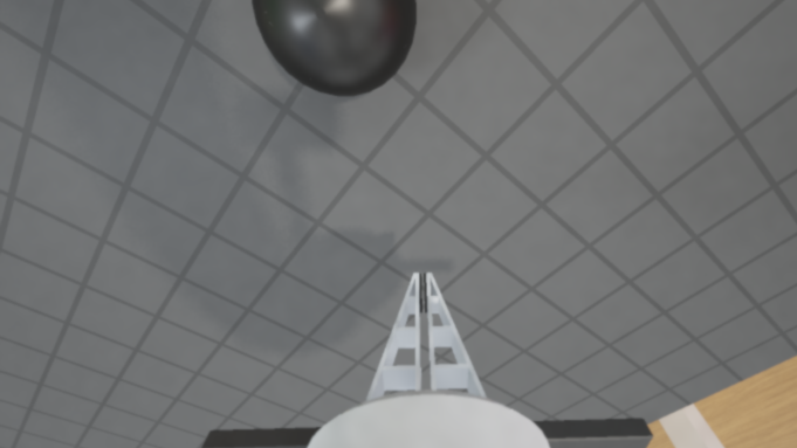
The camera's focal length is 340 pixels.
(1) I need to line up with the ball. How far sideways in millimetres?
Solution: Roughly 30 mm to the left for the ball.
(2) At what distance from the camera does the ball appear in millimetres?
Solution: Its depth is about 116 mm.
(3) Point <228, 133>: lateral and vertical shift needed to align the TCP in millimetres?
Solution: About 115 mm to the left and 51 mm up.
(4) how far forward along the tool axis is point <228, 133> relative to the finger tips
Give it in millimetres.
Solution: Around 76 mm to go.
